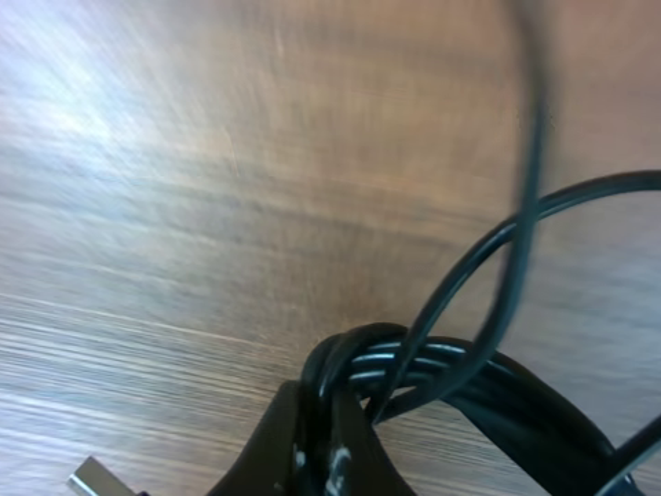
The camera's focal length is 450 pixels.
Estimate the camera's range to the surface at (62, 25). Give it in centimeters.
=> 14.0 centimeters
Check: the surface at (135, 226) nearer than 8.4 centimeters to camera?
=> No
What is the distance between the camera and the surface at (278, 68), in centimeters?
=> 14.1 centimeters
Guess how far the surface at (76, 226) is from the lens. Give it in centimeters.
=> 14.4 centimeters
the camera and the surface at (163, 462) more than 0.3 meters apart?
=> No
